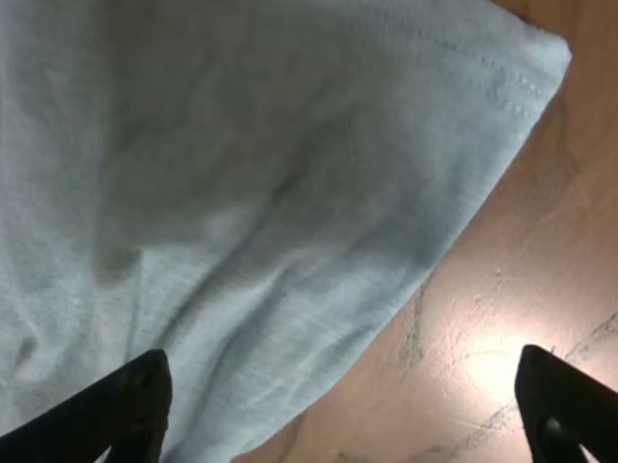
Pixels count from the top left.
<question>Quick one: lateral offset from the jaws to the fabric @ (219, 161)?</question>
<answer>left by 3.7 cm</answer>
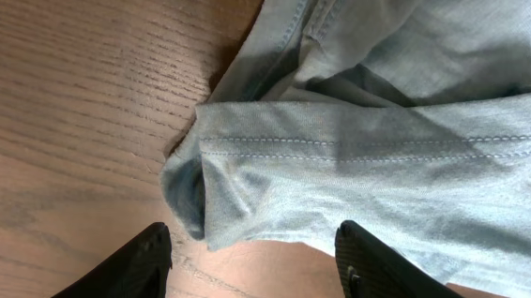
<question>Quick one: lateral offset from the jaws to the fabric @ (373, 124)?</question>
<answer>right by 5.2 cm</answer>
